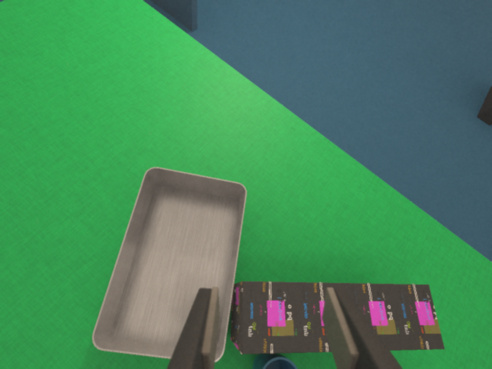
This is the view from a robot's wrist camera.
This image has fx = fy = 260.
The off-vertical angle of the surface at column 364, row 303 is 90°.
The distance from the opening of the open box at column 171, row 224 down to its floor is 0.066 metres.
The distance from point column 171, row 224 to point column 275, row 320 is 0.208 metres.
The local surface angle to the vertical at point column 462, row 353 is 90°.
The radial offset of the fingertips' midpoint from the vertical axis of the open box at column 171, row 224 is 0.074 metres.
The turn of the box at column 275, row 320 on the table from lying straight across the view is 0°.
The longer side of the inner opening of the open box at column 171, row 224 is 0.219 metres.
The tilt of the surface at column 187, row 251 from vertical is 90°.
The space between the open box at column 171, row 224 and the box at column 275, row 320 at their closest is 0.005 metres.
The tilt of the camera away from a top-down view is 25°.
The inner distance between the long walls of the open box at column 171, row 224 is 0.141 metres.
